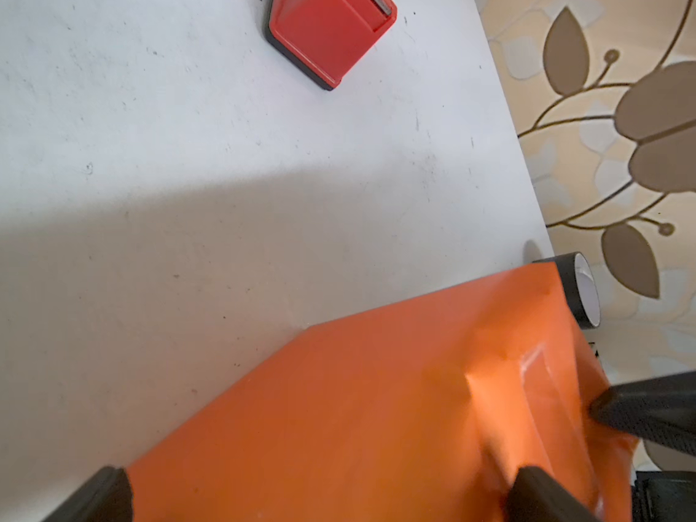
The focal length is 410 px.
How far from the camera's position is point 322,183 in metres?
0.268

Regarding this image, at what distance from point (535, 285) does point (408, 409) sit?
7.1 centimetres

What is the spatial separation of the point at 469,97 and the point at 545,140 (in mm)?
219

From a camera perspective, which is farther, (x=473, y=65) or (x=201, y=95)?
(x=473, y=65)

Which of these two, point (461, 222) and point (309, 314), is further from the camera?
point (461, 222)

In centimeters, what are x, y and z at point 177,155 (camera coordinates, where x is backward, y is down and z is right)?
(-19.4, -4.8, -8.3)

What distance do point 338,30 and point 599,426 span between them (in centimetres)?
23.0

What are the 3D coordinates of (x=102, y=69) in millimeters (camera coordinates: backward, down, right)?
(-175, -80, -109)

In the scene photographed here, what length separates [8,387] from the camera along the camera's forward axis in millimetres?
130

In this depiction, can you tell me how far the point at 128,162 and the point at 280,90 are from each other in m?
0.116

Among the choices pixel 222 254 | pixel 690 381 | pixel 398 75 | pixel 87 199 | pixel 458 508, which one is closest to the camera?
pixel 458 508

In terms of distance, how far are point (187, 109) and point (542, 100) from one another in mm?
600

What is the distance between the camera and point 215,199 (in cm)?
20.5

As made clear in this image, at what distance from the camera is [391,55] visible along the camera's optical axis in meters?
0.378

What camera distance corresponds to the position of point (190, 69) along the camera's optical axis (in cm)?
20.9

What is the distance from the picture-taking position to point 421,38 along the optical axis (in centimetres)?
43.5

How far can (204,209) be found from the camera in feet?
0.651

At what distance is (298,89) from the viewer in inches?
10.64

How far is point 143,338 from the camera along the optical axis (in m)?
0.165

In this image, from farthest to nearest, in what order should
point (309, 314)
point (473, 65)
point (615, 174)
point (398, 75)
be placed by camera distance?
point (615, 174) → point (473, 65) → point (398, 75) → point (309, 314)

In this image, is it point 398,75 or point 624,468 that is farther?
point 398,75

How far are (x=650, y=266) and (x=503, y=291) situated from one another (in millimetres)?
606

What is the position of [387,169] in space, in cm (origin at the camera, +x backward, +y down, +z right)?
(-33.1, -6.8, 3.1)
